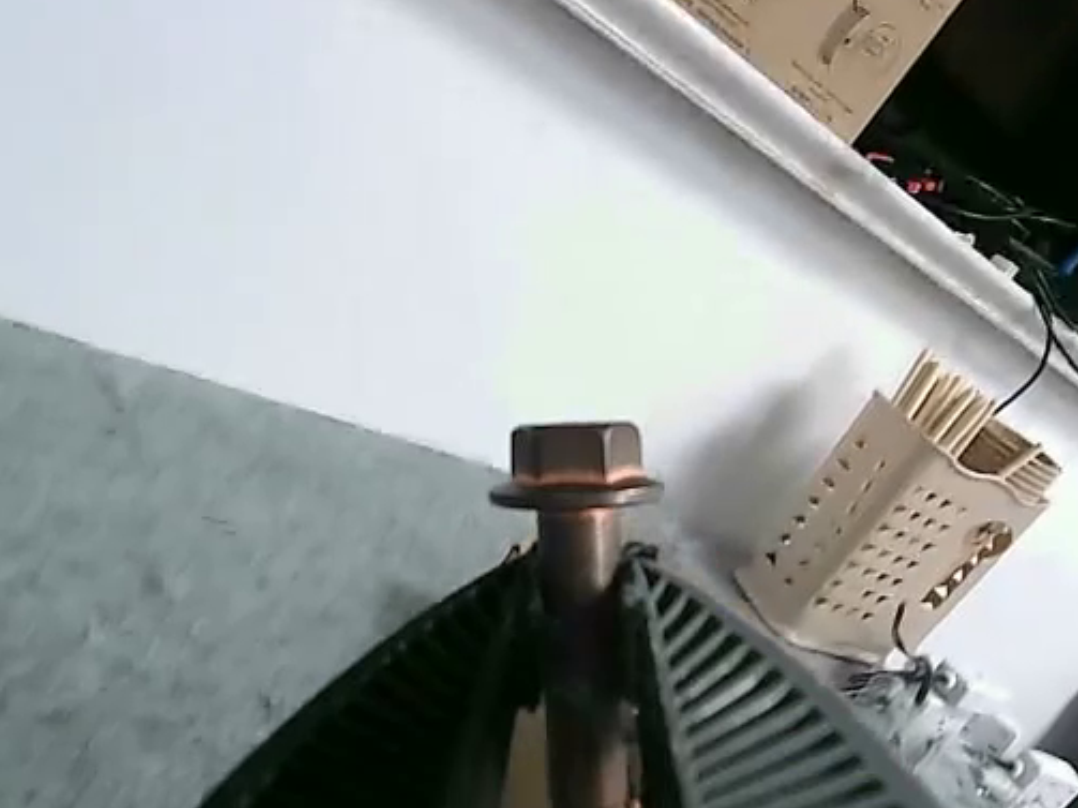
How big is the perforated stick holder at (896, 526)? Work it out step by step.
Physical size: about 15.6 cm
Edge pixels: (810, 645), (954, 458)
Size in pixels = sqrt((954 - 810)^2 + (645 - 458)^2) = 236 px
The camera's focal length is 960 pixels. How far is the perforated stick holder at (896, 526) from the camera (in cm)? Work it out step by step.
Distance from the camera = focal length * physical size / size in pixels = 960 * 15.6 / 236 = 63.5 cm
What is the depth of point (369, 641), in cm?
37.0
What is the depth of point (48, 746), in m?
0.253
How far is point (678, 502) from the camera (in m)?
0.677
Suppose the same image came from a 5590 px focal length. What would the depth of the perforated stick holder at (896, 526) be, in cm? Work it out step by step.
Distance from the camera = focal length * physical size / size in pixels = 5590 * 15.6 / 236 = 369.5 cm
